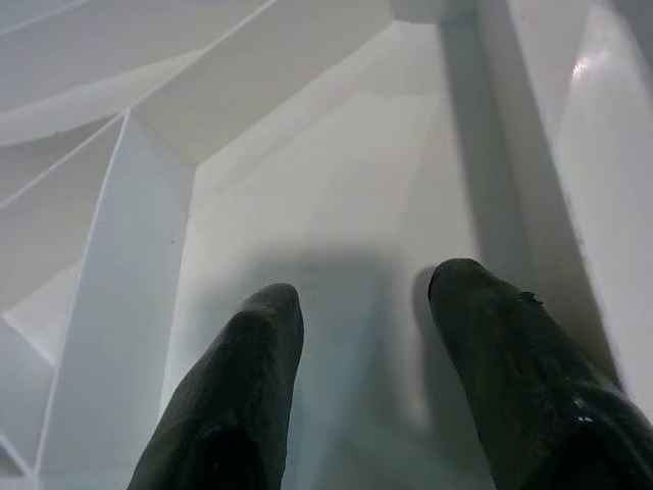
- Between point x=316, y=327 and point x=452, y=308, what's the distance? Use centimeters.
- Approx. 4.2 cm
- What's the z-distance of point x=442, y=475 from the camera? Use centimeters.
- Approx. 8.9 cm
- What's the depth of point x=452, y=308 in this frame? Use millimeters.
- Approx. 88 mm
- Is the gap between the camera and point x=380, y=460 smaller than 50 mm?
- No
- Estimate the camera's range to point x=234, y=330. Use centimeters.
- Approx. 7.3 cm
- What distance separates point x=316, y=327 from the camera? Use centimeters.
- Approx. 11.7 cm
